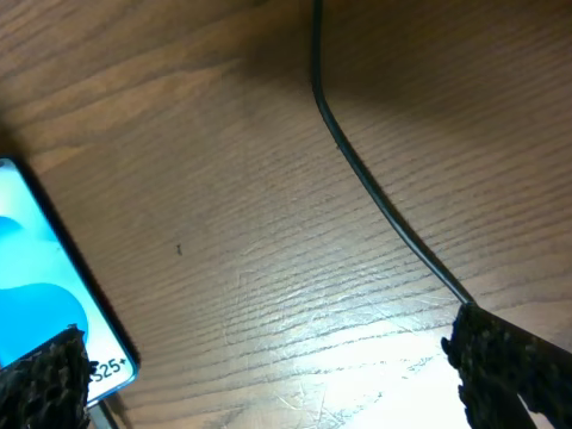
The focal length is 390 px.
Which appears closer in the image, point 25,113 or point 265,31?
point 265,31

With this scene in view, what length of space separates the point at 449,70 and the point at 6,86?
245mm

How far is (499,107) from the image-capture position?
185 millimetres

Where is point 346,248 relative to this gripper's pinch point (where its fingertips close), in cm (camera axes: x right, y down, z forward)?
(3.9, -1.7, 11.1)

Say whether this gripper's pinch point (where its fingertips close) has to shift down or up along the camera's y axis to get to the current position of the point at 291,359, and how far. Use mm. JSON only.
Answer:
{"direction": "down", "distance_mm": 48}

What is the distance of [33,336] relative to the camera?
232 mm

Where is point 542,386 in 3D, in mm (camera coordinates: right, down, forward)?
(43, 29, 69)

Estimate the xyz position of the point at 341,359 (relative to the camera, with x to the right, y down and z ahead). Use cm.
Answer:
(3.0, 8.0, 21.6)

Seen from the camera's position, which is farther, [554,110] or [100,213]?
[100,213]

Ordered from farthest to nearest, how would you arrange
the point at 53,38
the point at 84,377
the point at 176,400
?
the point at 176,400 → the point at 53,38 → the point at 84,377

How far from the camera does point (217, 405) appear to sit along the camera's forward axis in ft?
0.765

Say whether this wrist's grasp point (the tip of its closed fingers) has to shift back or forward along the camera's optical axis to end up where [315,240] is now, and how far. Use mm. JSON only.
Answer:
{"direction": "forward", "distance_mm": 112}

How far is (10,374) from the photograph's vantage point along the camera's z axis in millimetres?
69

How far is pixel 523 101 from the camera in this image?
0.183m

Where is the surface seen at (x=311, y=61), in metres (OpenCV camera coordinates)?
(0.012, -0.075, 0.191)

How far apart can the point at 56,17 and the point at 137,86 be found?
6.2cm

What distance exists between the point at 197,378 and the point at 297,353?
0.065 m

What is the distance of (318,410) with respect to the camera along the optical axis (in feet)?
0.734

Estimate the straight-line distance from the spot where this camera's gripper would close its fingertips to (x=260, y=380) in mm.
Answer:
146

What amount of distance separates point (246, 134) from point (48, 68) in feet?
0.405

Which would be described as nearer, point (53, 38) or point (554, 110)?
point (554, 110)

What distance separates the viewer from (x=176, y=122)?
0.206 meters

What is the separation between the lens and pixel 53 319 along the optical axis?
0.228 meters

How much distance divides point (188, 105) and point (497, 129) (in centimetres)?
15.2

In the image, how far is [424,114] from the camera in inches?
7.45

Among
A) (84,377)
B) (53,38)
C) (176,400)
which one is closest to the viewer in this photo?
(84,377)

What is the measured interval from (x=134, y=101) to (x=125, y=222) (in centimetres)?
6.9
